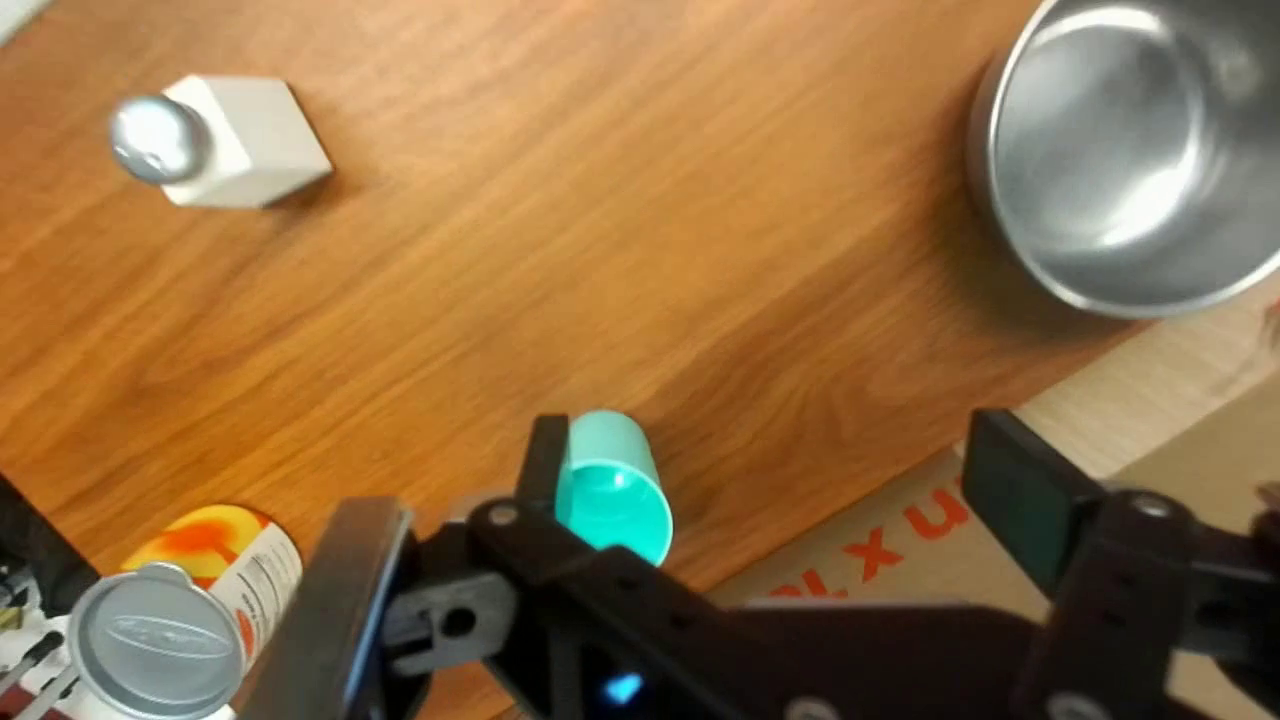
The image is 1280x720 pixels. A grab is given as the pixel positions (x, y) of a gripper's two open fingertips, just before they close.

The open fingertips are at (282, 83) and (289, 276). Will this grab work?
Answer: No

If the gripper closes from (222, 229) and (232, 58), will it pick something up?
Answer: Yes

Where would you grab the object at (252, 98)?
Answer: [[204, 40], [225, 240]]

